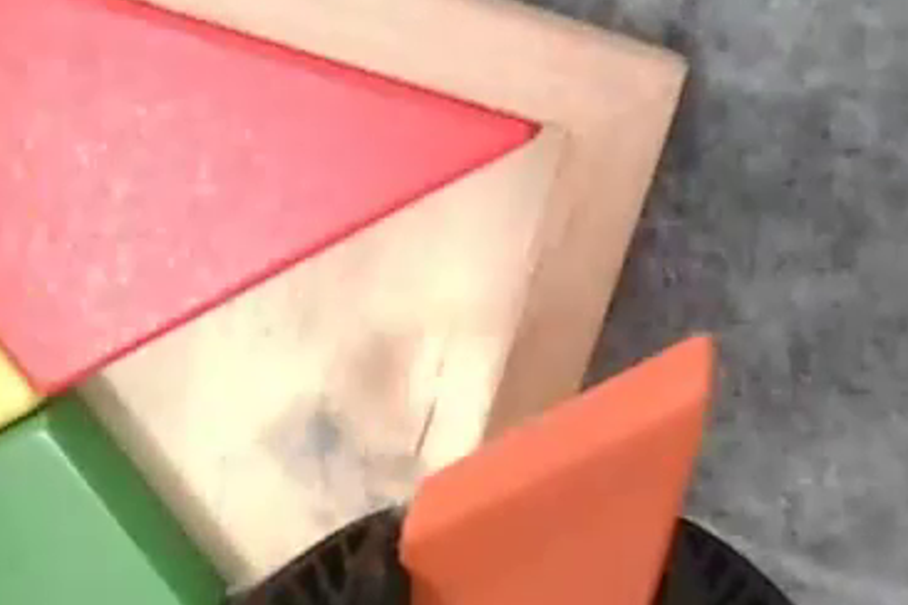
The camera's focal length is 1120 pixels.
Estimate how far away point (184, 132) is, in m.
0.123
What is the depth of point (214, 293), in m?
0.130
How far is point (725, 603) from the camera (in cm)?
11.3
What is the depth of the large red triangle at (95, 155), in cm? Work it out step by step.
True span ≈ 4.6 cm
Edges: (27, 374), (142, 5)
Span in the image = √((142 − 27)² + (374 − 5)²) = 387 px
Depth = focal length × true span / span in the image = 1120 × 4.6 / 387 = 13.3 cm
